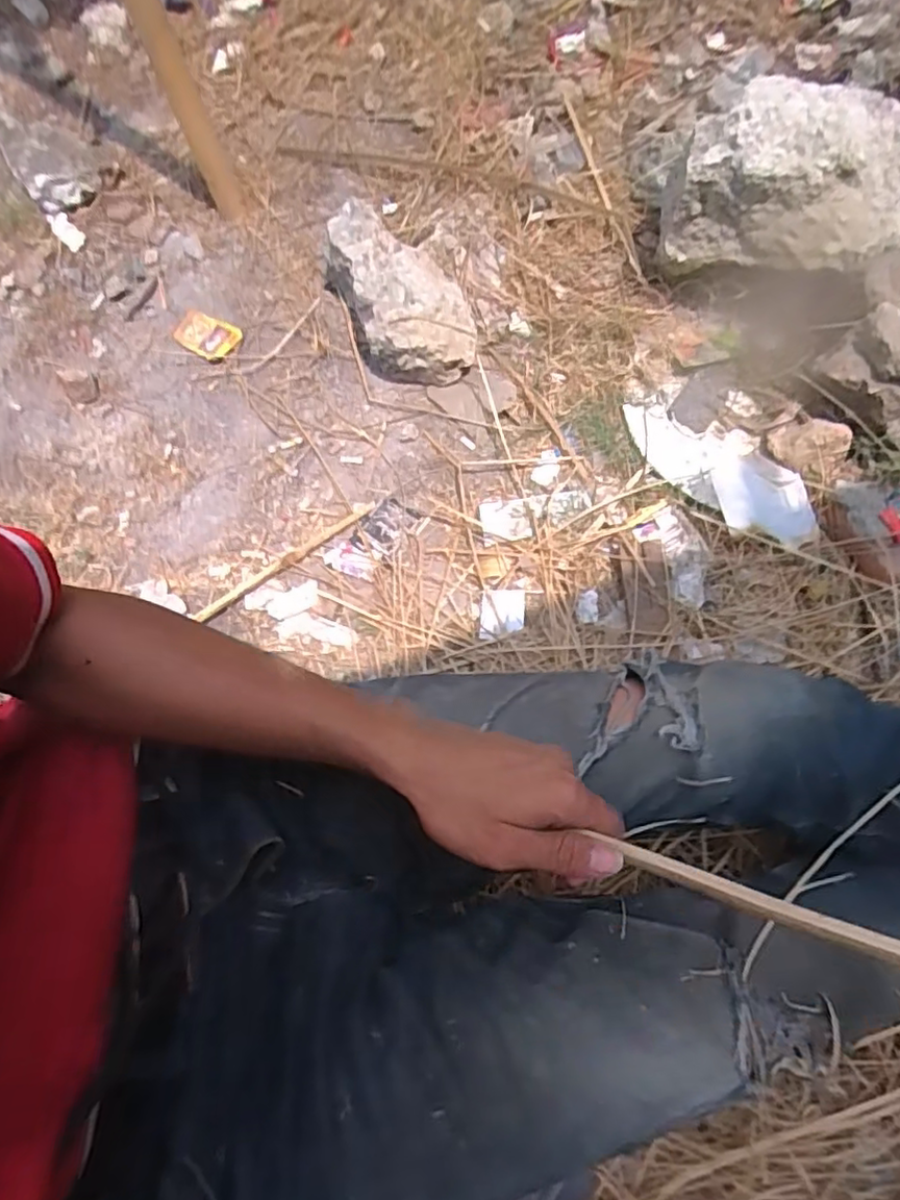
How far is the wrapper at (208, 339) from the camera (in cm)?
103.2
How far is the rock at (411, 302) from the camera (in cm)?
99.1
